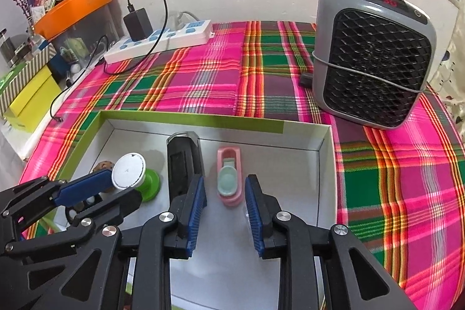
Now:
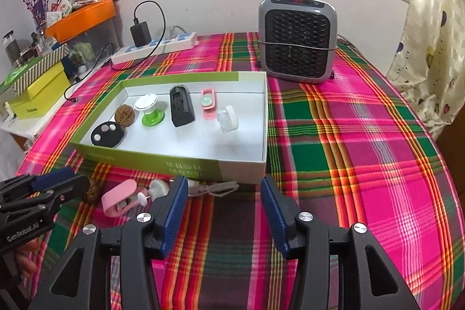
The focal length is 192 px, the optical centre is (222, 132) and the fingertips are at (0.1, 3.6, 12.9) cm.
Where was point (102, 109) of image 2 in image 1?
[81, 153]
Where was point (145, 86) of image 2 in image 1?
[133, 122]
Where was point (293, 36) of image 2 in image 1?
[375, 62]
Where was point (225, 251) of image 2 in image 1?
out of view
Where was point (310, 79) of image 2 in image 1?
[382, 126]
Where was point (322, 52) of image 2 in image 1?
[411, 94]
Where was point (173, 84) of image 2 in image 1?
[173, 127]
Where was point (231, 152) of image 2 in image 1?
[262, 272]
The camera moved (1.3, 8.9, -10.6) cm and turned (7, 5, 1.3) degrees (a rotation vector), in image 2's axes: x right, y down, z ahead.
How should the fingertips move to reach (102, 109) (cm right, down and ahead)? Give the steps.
Match in image 1: (81, 153)
Lens distortion: too large to triangulate
Estimated depth ≈ 25.1 cm
Right of the camera ≈ -18.4 cm
Down from the camera ≈ -3.5 cm
From the fingertips = (right, down, depth) − fingertips = (-18.4, -3.5, 25.1) − (0.1, 3.6, 12.9) = (-18.5, -7.1, 12.2) cm
Between the fingers? no
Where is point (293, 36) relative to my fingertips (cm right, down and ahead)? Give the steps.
Match in image 1: (375, 62)
Lens distortion: too large to triangulate
Estimated depth ≈ 22.8 cm
Right of the camera ≈ 9.8 cm
Down from the camera ≈ -13.2 cm
From the fingertips = (right, down, depth) − fingertips = (9.8, -13.2, 22.8) − (0.1, 3.6, 12.9) = (9.7, -16.8, 9.9) cm
Between the fingers? no
